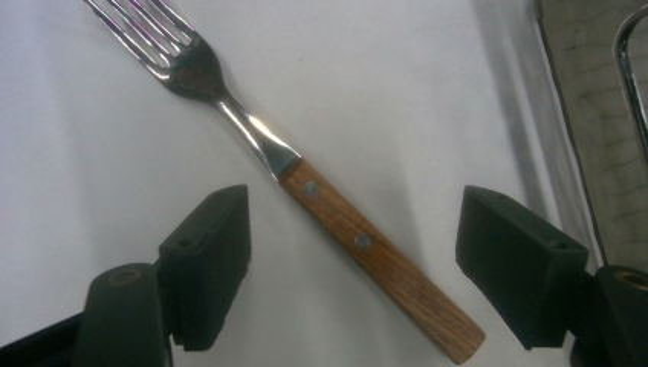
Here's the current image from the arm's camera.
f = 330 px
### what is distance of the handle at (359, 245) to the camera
0.122 meters.

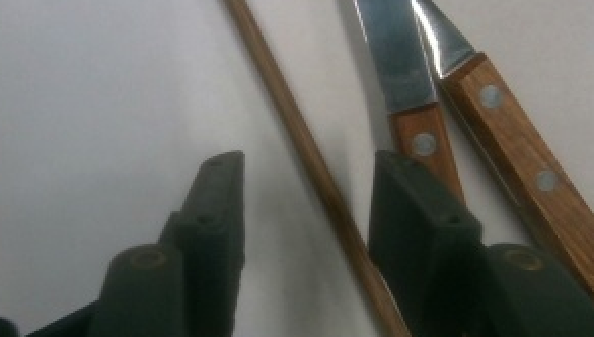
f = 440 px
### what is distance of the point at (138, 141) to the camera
0.116 meters.

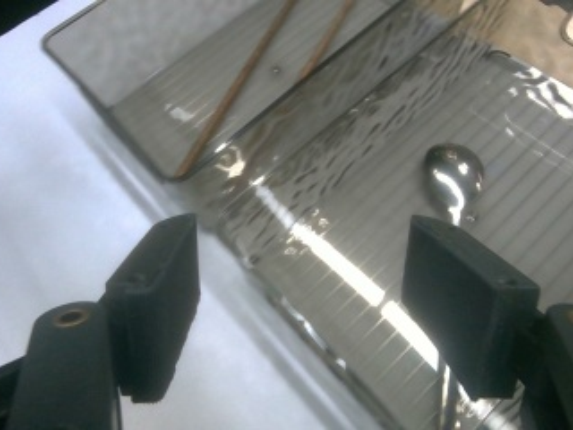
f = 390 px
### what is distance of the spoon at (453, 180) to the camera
0.258 meters.

